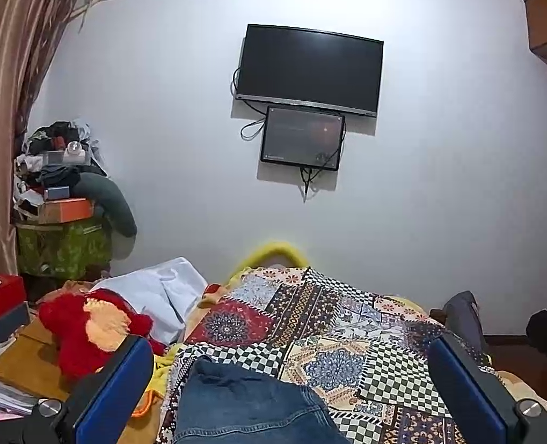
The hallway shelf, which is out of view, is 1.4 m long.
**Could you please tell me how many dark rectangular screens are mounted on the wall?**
Two screens

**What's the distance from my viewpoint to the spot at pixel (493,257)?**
1.74m from the camera.

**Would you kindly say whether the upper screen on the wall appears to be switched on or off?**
Switched off

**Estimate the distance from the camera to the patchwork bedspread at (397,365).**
Close to 0.63m.

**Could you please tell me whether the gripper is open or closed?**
It is open

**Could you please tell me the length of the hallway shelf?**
The hallway shelf is 1.4 m long.

